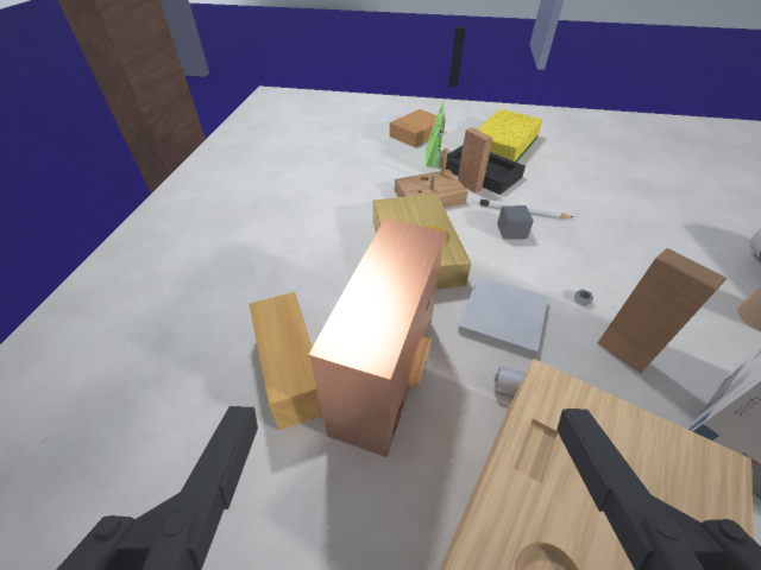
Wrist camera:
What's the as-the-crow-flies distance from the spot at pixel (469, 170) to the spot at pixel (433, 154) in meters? 0.061 metres
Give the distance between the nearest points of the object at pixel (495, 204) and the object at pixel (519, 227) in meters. 0.021 metres
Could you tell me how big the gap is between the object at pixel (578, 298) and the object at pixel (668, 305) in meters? 0.030 metres
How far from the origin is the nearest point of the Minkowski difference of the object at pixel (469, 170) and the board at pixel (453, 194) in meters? 0.010 metres
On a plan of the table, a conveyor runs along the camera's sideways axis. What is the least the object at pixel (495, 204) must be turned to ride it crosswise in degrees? 74 deg
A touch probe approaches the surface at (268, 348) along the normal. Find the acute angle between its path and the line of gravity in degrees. 0 deg
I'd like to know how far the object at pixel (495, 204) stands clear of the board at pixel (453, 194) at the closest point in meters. 0.015 metres
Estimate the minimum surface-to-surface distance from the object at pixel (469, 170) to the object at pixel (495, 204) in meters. 0.019 metres
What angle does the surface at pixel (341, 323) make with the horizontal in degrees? 0 deg
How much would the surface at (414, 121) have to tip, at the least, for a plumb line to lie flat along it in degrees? 90 deg
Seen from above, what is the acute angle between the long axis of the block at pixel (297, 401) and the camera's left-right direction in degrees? 69 deg
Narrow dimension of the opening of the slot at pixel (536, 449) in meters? 0.013 metres
